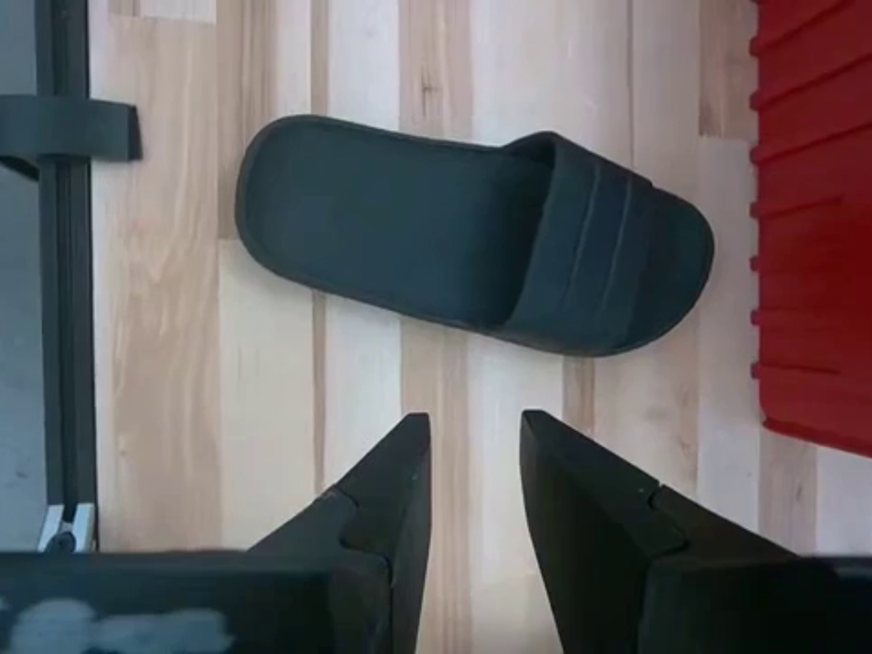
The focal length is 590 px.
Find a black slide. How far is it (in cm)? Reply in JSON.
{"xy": [515, 242], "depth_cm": 27.0}
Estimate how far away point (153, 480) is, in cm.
27.4
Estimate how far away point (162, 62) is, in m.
0.269
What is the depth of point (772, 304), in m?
0.339
